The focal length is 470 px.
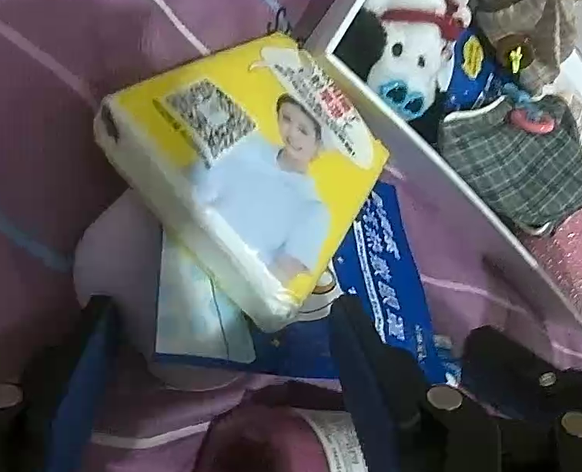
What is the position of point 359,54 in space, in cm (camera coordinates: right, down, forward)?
(2.9, -7.1, 17.7)

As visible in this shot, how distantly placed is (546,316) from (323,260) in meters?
0.226

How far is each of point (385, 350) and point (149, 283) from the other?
0.055 meters

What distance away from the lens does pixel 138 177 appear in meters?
0.104

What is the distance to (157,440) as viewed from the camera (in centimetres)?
12.3

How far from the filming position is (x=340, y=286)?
153 millimetres

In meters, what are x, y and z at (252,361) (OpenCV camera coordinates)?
(-0.009, 0.030, 0.109)

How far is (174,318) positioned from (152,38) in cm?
9.0

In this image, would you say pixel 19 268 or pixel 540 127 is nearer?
pixel 19 268

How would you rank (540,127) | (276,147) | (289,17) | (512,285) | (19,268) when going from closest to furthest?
1. (19,268)
2. (276,147)
3. (289,17)
4. (540,127)
5. (512,285)

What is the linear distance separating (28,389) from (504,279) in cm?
24.7

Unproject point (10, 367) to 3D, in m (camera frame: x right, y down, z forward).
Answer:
(-0.068, 0.035, 0.099)

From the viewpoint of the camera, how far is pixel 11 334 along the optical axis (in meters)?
0.100

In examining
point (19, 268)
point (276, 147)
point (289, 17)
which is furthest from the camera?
point (289, 17)

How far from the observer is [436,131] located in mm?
214

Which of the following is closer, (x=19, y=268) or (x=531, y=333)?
(x=19, y=268)

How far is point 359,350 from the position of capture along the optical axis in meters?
0.099

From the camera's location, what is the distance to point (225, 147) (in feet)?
0.379

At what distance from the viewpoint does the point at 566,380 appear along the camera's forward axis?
0.492 ft

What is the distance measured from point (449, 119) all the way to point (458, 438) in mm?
169

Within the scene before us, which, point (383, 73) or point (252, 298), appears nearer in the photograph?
point (252, 298)

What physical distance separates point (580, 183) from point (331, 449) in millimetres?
178

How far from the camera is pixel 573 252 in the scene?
272mm
